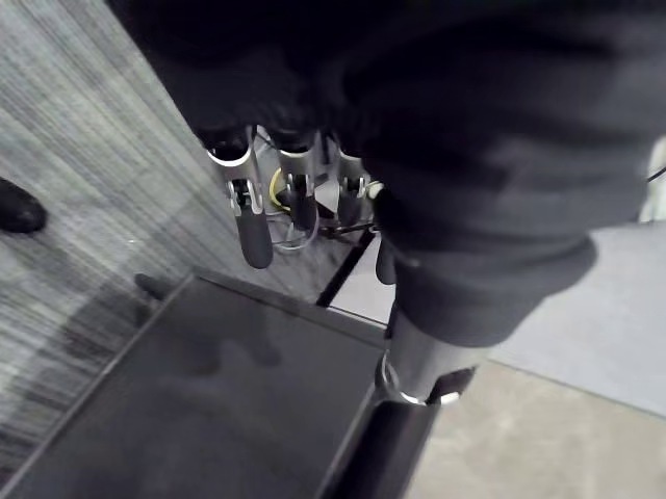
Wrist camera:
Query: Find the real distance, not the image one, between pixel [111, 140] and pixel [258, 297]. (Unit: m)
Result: Just about 0.436 m.
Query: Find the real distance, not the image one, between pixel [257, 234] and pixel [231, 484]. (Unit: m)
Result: Just about 0.196 m.
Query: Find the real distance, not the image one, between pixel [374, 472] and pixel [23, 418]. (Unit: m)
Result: Just about 0.651 m.
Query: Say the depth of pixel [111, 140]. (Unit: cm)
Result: That's 54.7 cm.
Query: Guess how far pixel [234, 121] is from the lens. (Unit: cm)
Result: 9.0 cm.
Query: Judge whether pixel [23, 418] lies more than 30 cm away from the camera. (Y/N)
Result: Y
